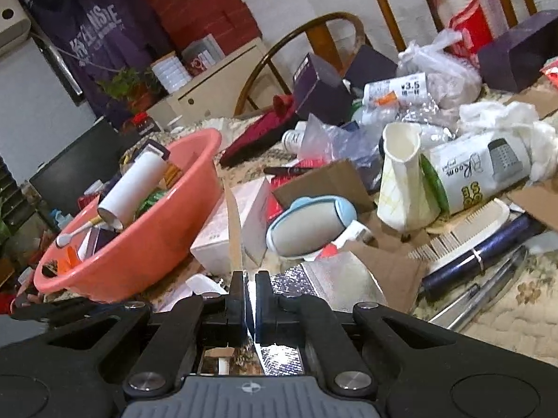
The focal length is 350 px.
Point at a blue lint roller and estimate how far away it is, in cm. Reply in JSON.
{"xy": [306, 229], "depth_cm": 30.4}
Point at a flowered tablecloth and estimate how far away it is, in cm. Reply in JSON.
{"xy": [545, 304], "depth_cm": 14.7}
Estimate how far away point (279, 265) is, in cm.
33.9
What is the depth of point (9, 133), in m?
1.527
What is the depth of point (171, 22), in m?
1.570
